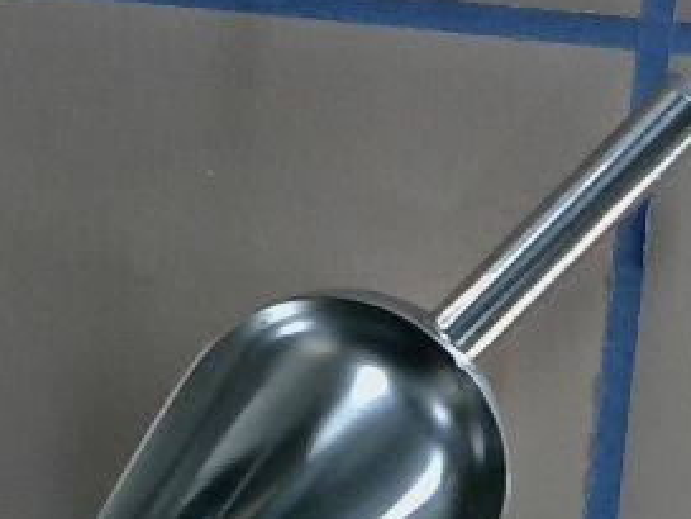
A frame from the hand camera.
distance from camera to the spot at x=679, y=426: 14.3 in
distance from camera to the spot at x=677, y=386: 14.3 in
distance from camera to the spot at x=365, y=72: 14.4 in
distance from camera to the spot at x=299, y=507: 13.6 in
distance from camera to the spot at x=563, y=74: 14.2 in
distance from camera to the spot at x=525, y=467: 14.5 in
